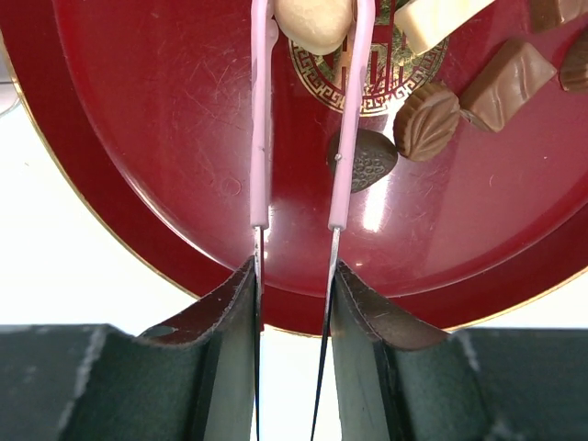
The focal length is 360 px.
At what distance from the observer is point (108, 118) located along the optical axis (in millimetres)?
176

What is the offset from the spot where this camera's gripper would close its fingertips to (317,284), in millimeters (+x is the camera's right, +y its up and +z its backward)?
(12, -19, -59)

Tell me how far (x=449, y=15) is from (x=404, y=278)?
131mm

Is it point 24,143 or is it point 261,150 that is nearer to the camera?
point 261,150

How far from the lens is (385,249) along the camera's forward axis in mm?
198

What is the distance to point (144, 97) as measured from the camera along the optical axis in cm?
17.1

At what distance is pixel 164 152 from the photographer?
182 millimetres

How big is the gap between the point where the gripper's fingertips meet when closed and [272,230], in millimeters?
50

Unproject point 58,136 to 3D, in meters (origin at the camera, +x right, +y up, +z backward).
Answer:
(-0.109, 0.039, -0.161)

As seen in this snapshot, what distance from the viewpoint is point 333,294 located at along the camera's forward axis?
10.1cm

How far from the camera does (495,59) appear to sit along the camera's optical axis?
152 millimetres

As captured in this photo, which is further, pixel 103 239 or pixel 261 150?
pixel 103 239

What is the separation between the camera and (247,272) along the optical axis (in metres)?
0.12

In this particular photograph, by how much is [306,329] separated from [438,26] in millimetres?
154

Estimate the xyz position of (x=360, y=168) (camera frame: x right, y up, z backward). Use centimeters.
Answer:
(2.8, 2.4, -16.2)

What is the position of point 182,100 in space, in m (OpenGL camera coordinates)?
(-0.055, 0.058, -0.171)

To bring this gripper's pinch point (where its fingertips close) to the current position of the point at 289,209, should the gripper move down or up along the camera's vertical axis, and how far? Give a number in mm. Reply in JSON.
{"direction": "up", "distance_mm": 24}

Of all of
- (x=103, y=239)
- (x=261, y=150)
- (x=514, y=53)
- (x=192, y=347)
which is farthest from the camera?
(x=103, y=239)

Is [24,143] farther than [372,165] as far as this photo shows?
Yes

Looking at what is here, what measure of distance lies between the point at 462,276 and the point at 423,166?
0.07 meters

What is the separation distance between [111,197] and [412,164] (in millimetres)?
151

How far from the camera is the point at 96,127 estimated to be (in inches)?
6.96

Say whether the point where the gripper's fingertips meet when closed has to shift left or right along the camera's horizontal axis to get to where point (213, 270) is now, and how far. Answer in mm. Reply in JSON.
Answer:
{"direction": "left", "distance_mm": 46}

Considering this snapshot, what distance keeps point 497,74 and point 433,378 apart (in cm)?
15.4

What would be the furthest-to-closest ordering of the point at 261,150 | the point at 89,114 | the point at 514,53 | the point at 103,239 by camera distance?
the point at 103,239 > the point at 89,114 > the point at 514,53 > the point at 261,150

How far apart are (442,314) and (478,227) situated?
0.166 ft

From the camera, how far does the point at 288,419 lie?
26.0 centimetres
